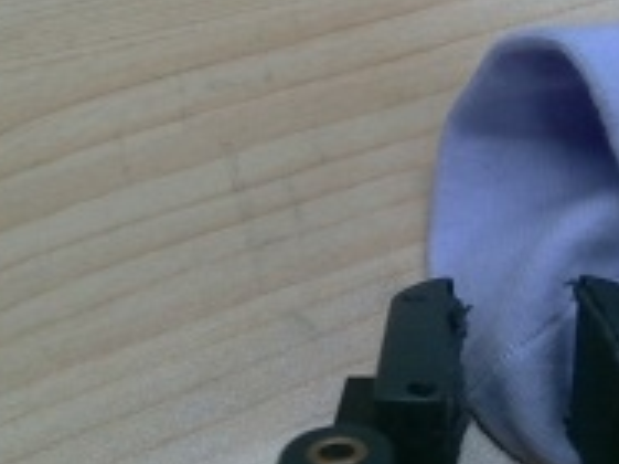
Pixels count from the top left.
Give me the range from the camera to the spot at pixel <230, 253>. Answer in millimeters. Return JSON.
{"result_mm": 130}

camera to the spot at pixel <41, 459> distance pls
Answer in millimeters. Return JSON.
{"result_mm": 116}

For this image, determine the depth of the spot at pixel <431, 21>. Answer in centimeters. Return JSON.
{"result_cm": 15.2}

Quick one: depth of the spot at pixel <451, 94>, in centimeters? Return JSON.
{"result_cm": 14.2}

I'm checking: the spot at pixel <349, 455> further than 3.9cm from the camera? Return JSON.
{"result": true}

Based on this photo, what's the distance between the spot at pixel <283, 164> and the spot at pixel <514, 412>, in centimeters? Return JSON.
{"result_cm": 6.9}

